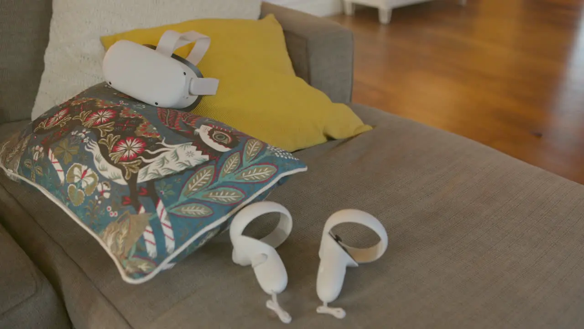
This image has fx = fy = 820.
1. Quick sanity check: the white vr headset @ [160, 71] more than 300 centimeters out from the camera? Return JSON.
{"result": false}
2. Which sits in front relative to the camera, the yellow knitted cushion @ [258, 82] or the controller hand grip @ [331, 277]? Return JSON.
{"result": "controller hand grip"}
3. is the point at [290, 44] nearer to camera compared to the point at [159, 245]
Return JSON.
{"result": false}
4. Of the point at [117, 83] and the white motion controller @ [263, 250], which sits deeper in the scene? Return JSON.
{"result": "point at [117, 83]"}
5. How far is the point at [203, 160] from where the picture was taken? (Unit: cm) Return JSON.
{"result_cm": 124}
